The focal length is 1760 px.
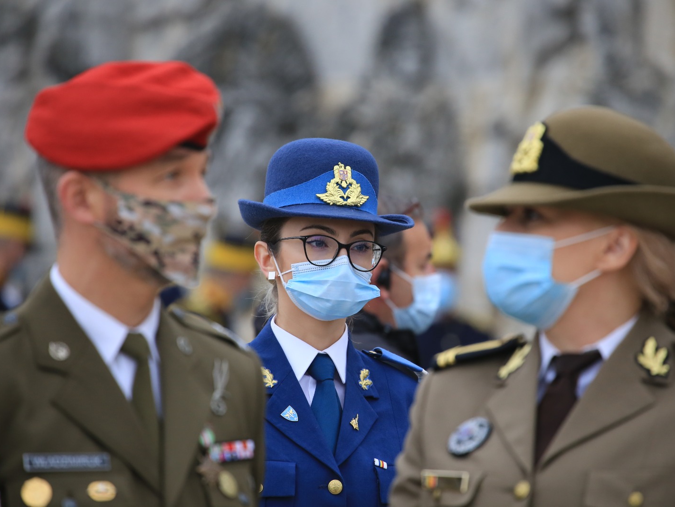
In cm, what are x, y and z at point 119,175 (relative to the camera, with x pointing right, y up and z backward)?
(-56, 20, -453)

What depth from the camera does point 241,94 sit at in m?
28.3

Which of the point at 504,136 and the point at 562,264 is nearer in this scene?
the point at 562,264

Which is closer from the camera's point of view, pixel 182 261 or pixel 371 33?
pixel 182 261

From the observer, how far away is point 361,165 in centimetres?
722

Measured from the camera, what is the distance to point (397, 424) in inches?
275

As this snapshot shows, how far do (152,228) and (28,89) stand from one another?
94.9 feet

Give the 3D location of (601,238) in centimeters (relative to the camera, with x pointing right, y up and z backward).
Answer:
(75, 4, -503)

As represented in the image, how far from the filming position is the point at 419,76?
2643 cm

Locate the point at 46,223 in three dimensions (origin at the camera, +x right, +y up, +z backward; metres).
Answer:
(-4.93, 0.51, -29.93)

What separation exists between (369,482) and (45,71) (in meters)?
26.0

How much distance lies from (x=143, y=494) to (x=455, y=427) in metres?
1.16

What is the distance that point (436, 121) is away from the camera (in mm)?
26004

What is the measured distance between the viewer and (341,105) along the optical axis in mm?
27329

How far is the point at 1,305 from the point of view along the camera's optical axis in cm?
1670

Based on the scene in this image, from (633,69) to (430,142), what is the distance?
481cm

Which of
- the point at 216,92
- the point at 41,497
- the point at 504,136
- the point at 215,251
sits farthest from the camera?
the point at 504,136

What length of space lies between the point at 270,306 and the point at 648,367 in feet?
10.1

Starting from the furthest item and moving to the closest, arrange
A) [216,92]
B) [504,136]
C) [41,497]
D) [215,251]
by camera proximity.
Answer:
[504,136] > [215,251] > [216,92] > [41,497]

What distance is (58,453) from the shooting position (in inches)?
165

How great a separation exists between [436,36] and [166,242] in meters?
22.5

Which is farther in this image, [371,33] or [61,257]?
[371,33]

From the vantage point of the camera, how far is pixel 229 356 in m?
5.30
